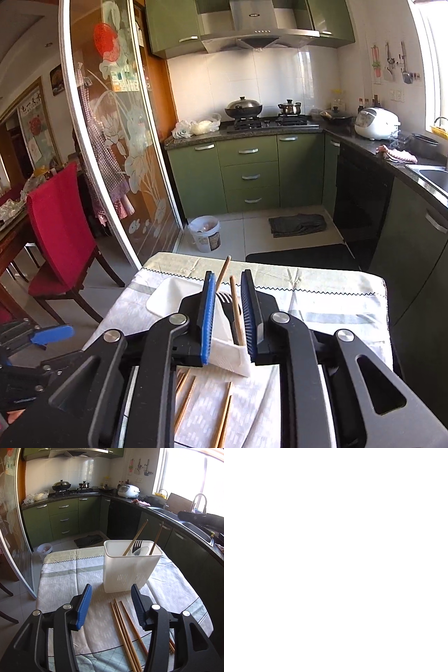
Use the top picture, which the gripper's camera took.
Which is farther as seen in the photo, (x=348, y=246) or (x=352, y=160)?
(x=348, y=246)

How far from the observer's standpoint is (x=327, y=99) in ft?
5.592

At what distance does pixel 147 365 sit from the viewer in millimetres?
52

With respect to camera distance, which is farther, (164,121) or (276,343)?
(164,121)

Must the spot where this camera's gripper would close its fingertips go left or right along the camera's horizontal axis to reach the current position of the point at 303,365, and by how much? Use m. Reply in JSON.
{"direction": "right", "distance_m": 0.022}

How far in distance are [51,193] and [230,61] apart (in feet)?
6.091

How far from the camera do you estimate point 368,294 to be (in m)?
0.350

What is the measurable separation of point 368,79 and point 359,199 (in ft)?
3.840

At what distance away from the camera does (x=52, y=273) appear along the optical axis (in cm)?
94.8

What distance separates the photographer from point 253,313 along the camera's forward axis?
0.257 feet

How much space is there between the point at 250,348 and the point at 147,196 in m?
1.358

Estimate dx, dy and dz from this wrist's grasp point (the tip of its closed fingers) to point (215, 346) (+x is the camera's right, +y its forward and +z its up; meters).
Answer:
(-0.012, 0.080, -0.098)

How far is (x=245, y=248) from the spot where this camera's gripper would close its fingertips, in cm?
152.9

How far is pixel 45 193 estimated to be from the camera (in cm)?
70.7

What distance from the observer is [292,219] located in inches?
70.77

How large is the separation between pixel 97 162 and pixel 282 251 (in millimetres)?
1314

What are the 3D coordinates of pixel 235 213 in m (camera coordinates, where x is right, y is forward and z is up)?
(0.103, 1.954, 0.100)

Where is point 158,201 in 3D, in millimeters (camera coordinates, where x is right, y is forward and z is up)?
(-473, 1471, 163)

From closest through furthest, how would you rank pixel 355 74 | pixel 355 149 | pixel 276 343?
pixel 276 343
pixel 355 149
pixel 355 74

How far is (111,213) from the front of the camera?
0.866 m

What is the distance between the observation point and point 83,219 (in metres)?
1.099

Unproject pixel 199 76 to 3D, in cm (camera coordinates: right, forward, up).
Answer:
(-23.6, 168.7, 143.5)

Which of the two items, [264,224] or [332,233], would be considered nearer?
[332,233]

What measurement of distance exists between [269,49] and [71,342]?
9.731 feet

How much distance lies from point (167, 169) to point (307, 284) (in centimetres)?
151.6

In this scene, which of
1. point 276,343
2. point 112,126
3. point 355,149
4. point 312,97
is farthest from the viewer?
point 312,97

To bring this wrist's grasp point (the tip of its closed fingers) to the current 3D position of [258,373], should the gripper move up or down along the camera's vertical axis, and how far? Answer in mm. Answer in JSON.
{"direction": "down", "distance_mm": 203}
